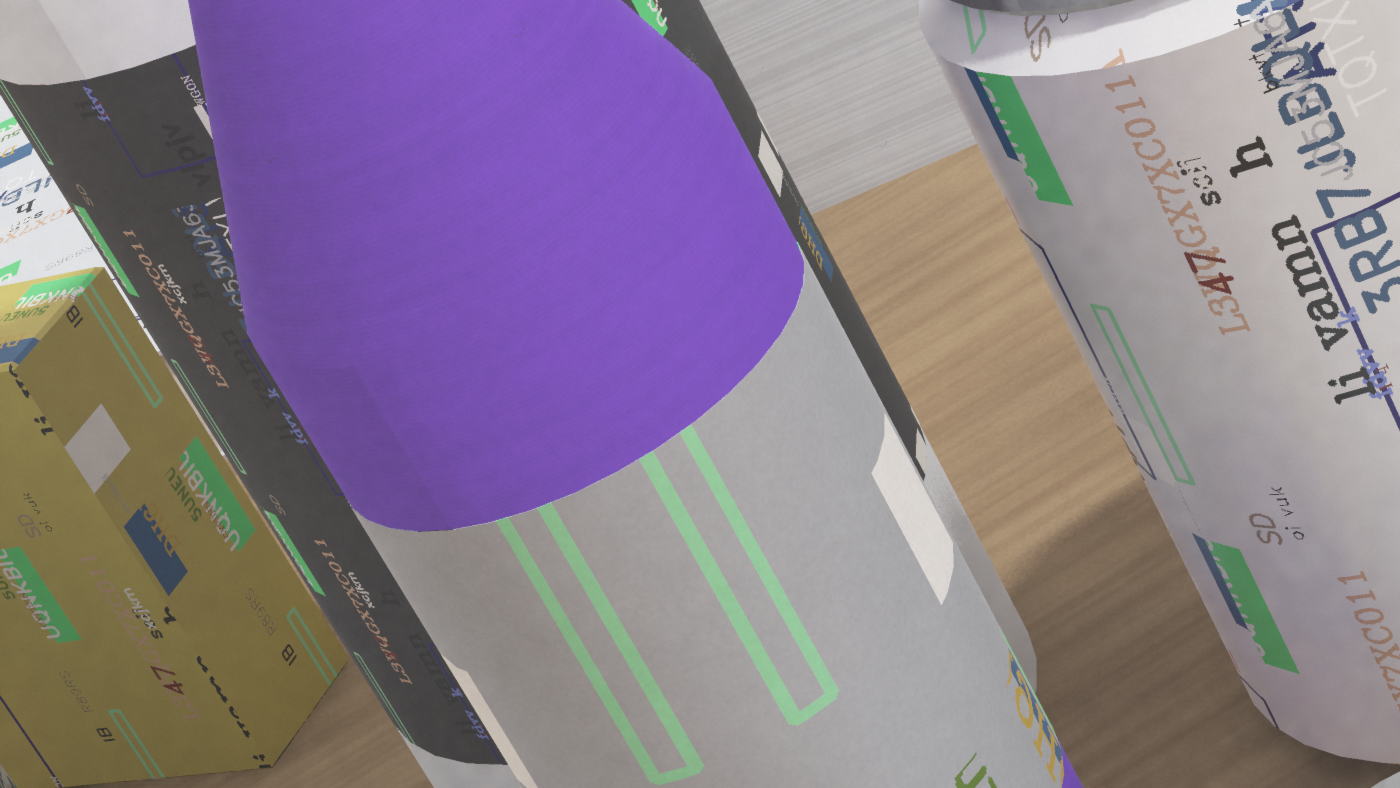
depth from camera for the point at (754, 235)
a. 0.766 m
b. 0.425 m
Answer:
b.
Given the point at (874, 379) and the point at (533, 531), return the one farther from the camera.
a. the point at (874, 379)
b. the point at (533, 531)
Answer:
a.
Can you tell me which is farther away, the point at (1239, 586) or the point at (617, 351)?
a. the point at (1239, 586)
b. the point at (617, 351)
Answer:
a.
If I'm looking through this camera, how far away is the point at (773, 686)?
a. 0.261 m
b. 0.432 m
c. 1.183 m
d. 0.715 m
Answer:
b.
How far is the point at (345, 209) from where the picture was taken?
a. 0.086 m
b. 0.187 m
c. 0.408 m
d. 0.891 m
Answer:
c.
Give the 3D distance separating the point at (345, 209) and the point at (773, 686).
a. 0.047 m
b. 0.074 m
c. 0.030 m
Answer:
b.
